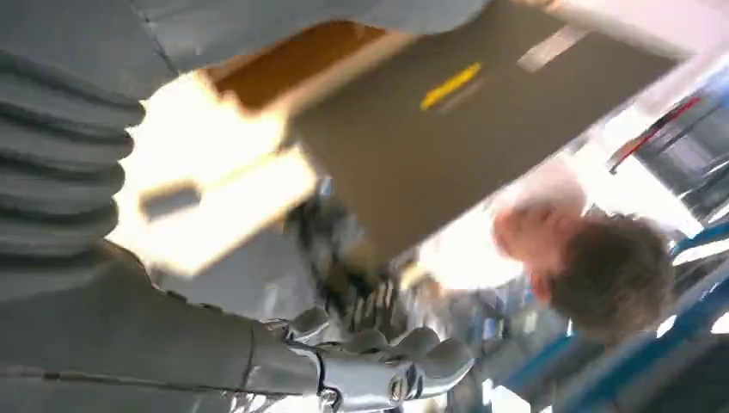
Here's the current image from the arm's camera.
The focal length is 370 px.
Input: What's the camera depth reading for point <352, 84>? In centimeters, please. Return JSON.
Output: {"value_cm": 49.3}
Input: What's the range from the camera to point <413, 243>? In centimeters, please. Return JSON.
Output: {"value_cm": 32.9}
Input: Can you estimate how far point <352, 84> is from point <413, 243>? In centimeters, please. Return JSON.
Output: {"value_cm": 26.2}
